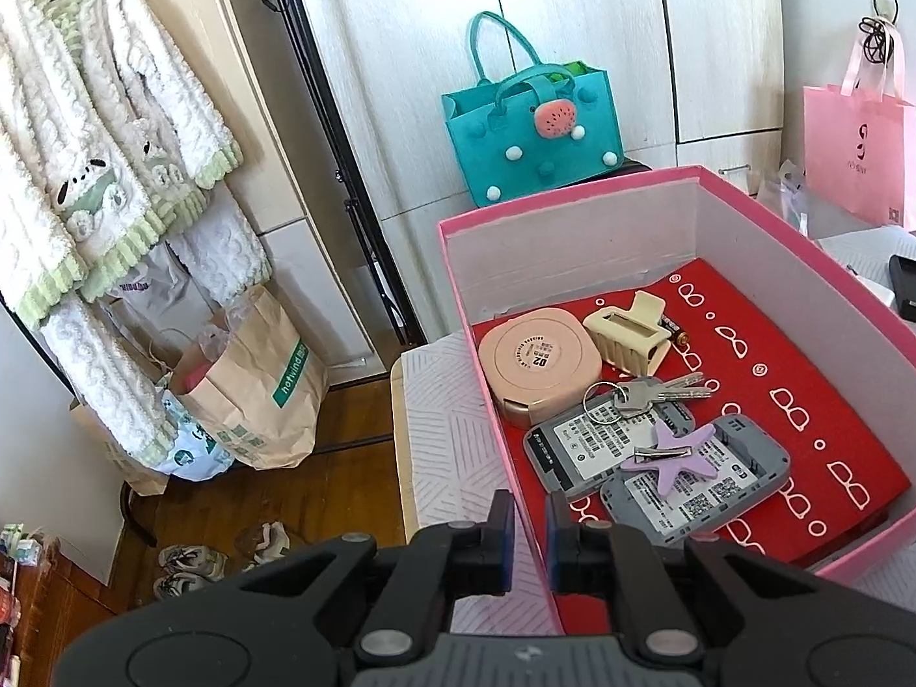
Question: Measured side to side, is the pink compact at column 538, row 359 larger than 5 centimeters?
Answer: yes

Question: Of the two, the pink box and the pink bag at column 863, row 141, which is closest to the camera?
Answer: the pink box

